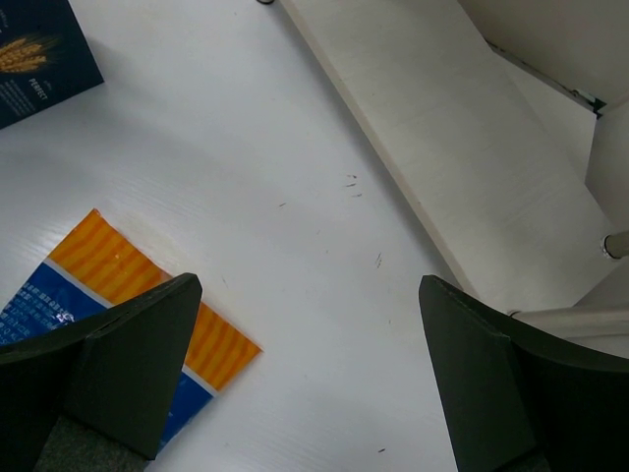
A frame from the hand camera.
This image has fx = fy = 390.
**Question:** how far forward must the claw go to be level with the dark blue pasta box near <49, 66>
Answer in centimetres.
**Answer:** Around 23.8 cm forward.

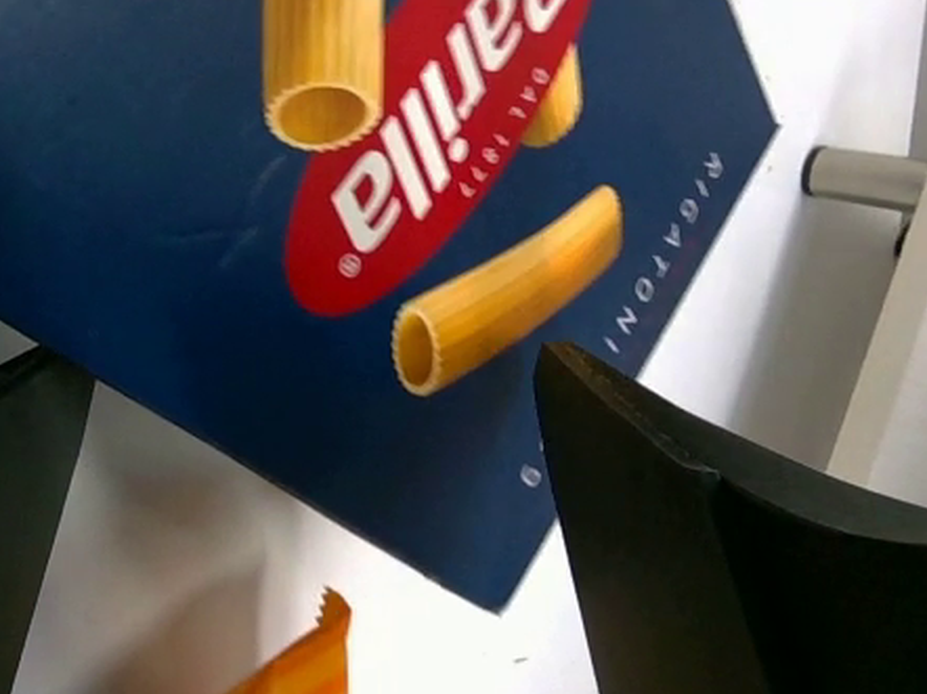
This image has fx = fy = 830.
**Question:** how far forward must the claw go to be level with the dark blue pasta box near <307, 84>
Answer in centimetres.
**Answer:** Around 1.3 cm forward.

